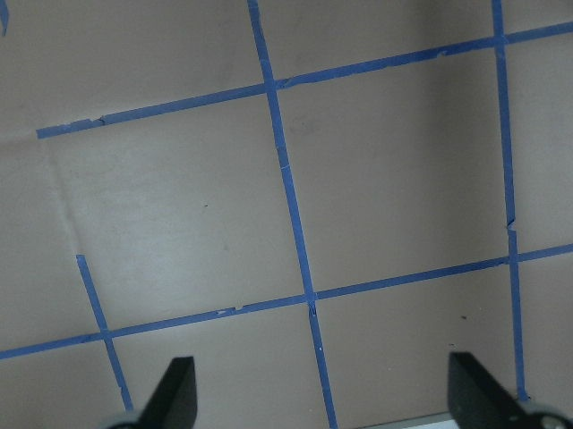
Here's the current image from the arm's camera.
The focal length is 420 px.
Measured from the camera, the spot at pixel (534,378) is 521 millimetres away.
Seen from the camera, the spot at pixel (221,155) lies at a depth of 446 millimetres.
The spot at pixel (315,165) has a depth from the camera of 450 millimetres.
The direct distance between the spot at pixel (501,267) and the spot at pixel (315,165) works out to 249 millimetres.
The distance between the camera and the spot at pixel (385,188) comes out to 458 millimetres.
